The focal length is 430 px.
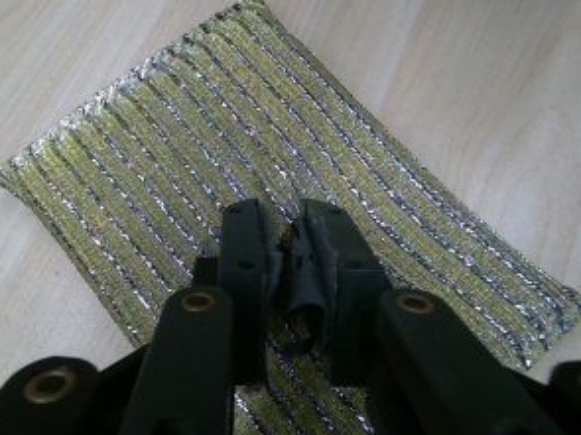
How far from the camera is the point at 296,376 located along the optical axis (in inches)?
4.03

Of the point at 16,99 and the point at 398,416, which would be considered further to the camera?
the point at 16,99

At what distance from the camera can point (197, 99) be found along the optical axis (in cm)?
13.1

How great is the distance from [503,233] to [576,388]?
0.07 meters

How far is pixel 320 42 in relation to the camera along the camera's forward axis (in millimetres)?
139

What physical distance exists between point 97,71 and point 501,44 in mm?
129

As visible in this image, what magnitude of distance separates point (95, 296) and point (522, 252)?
118 millimetres

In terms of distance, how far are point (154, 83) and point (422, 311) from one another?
10.7cm

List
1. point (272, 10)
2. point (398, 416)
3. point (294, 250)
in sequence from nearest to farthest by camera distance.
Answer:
point (398, 416)
point (294, 250)
point (272, 10)

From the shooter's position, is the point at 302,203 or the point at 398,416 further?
the point at 302,203

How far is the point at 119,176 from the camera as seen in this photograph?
0.408 feet

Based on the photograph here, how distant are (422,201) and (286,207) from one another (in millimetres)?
41

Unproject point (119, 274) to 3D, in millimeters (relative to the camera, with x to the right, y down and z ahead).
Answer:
(-48, 16, 116)

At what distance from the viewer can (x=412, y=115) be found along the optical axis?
5.19 inches

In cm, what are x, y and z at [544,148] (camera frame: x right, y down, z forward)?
(7.2, -2.0, 12.9)

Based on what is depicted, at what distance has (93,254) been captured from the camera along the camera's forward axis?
0.12 metres

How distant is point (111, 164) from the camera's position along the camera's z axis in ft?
0.41

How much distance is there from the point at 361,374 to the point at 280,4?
0.394ft

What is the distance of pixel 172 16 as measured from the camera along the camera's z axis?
14.2cm

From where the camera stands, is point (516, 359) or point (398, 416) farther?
point (516, 359)

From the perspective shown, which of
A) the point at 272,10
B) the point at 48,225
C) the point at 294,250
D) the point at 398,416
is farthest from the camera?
the point at 272,10

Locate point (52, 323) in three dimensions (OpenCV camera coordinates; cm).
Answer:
(-6.7, 3.0, 11.4)

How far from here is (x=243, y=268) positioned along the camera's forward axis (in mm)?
77
